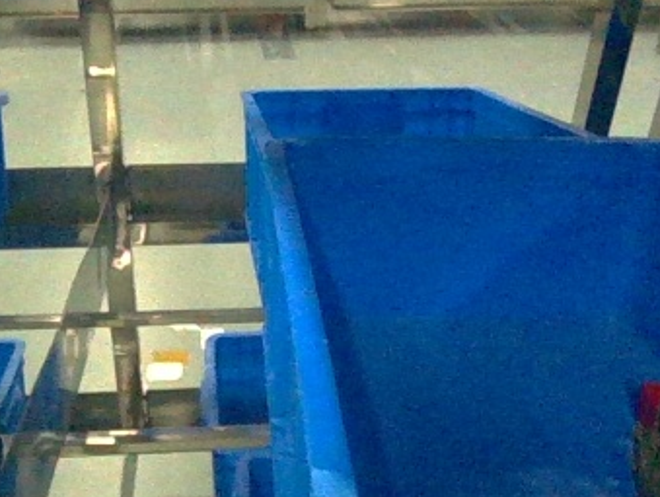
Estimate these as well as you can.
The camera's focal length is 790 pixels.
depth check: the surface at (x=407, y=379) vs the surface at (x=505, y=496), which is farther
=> the surface at (x=407, y=379)
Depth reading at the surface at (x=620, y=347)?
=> 65.7 cm
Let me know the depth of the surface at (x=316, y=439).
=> 27.2 cm
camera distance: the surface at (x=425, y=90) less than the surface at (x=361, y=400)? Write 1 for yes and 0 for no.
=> 0
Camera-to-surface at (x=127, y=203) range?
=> 101.6 cm
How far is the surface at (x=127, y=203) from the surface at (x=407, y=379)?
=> 54.5 cm
